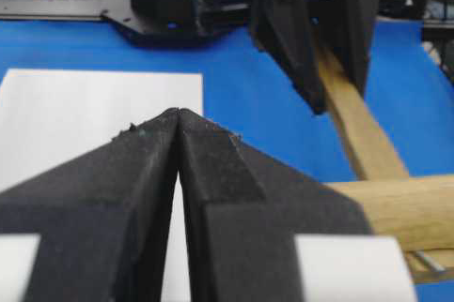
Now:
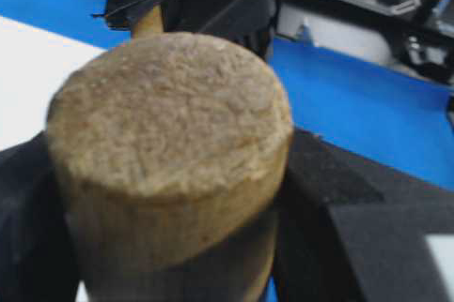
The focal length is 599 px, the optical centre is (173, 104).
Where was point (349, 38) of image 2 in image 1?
hidden
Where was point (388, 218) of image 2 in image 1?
on the gripper
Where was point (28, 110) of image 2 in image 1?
[54, 133]
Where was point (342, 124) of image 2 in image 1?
hidden
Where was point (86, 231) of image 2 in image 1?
on the gripper
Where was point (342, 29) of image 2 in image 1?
hidden
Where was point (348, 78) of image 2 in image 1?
hidden
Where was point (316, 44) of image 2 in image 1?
hidden
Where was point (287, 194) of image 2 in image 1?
on the gripper
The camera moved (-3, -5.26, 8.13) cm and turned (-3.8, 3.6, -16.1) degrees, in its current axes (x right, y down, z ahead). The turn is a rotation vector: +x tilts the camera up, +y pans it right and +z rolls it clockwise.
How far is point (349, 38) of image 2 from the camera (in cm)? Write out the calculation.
Match in image 1: hidden, so can't triangulate
Depth by eye ≈ 76.6 cm
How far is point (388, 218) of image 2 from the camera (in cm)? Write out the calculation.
Match in image 1: it moves with the camera, so can't triangulate
Depth by eye ≈ 8.9 cm
